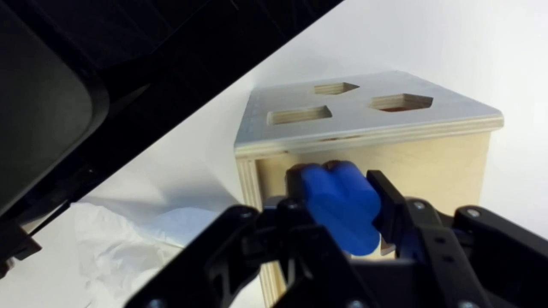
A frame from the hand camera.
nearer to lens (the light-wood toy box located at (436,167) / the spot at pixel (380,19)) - the light-wood toy box located at (436,167)
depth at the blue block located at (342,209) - 145 mm
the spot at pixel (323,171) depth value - 164 mm
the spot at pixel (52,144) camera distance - 155 mm
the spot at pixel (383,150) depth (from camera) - 179 mm
